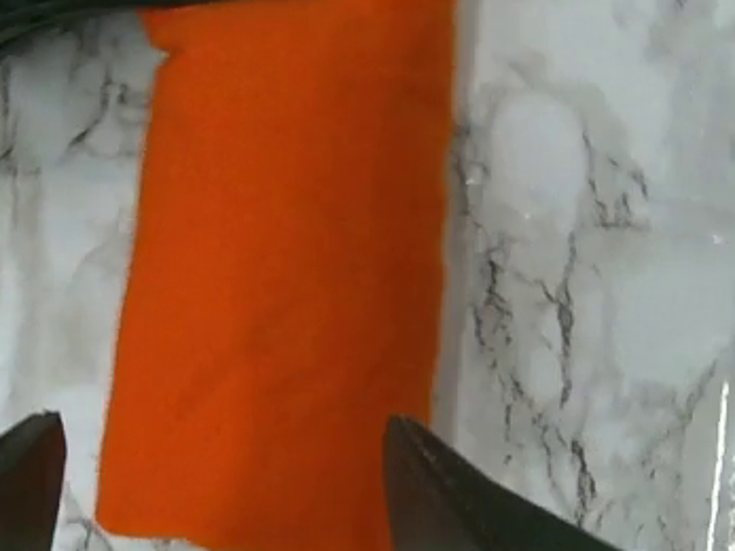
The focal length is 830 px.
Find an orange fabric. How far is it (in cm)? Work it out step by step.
Position in the image: (284, 293)
Endpoints: (145, 162), (444, 192)
Apparent span = √((444 − 145)² + (192 − 162)²) = 301 px
Actual span ≈ 8.2 cm
Depth = focal length × actual span / apparent span = 830 × 8.2 / 301 = 22.6 cm
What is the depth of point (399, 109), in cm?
21.5
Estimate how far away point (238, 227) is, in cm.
21.1
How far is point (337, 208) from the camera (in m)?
0.210
